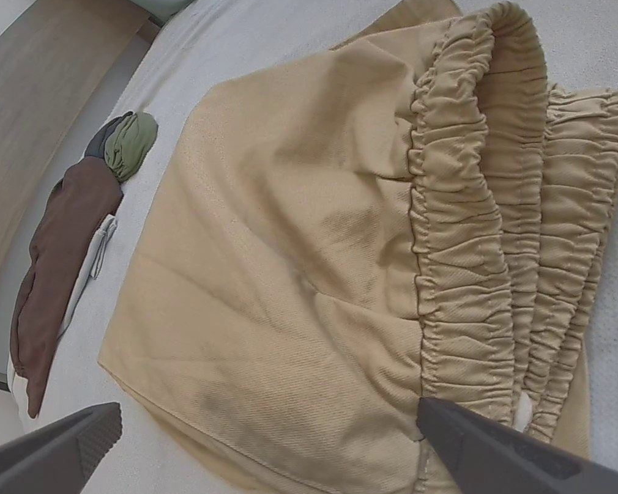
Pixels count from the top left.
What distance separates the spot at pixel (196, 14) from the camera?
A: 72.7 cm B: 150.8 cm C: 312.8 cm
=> A
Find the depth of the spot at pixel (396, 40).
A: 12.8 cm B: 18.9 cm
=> A
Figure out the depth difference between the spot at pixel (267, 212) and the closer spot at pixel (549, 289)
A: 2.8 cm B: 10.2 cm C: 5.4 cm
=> C
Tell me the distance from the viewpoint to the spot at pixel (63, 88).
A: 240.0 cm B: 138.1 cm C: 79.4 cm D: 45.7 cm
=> C
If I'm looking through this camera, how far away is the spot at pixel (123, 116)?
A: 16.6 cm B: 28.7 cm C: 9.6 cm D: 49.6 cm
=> D
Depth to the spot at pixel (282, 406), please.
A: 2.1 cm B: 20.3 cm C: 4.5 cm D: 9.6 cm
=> D
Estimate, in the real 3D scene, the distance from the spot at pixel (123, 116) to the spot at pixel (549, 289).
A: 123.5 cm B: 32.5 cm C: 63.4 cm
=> C
